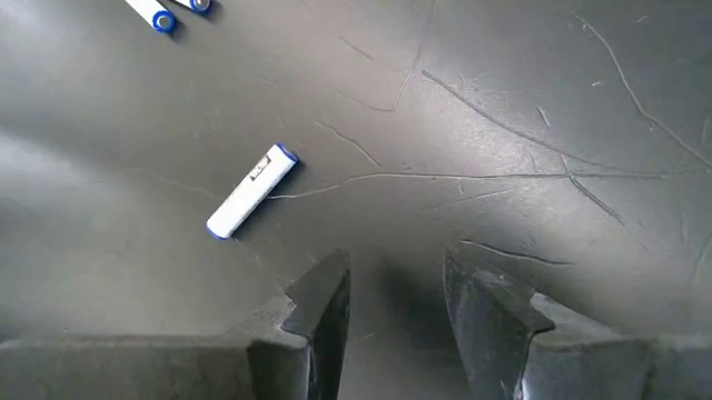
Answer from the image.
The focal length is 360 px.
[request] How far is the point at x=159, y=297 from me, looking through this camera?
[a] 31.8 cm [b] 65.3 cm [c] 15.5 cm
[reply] c
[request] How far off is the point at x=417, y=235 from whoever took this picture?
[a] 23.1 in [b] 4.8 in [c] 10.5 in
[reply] b
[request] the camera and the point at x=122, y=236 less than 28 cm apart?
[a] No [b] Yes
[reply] b
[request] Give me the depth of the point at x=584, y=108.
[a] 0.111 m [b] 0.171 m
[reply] a
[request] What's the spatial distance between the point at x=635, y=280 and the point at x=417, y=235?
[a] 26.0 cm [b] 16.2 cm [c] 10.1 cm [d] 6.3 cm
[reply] d
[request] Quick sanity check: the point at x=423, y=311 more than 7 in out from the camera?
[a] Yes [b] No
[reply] b
